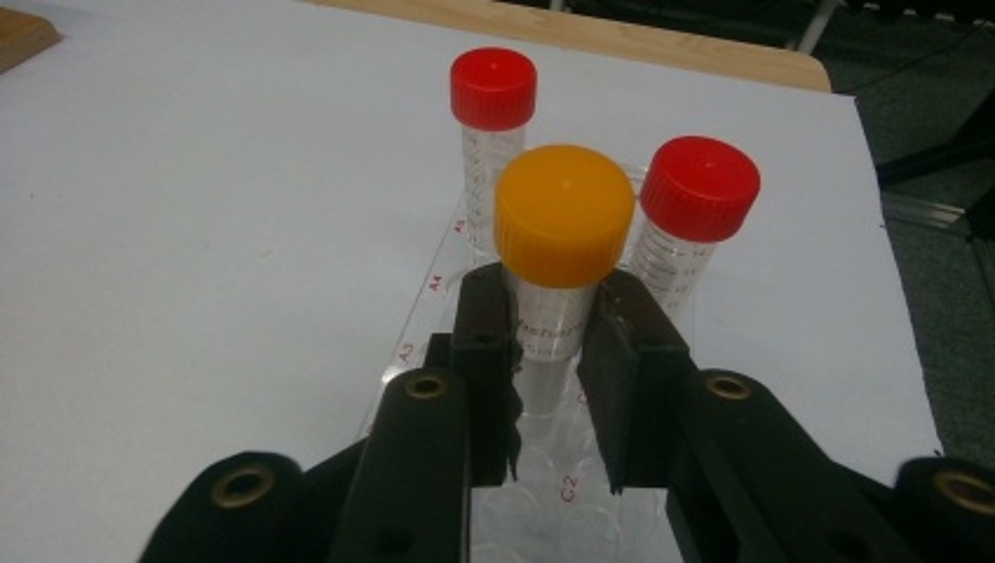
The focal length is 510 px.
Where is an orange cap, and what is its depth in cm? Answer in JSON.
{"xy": [564, 198], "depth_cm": 6.0}
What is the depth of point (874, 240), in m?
0.261
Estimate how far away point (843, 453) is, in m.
0.193
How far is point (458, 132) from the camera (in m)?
0.309
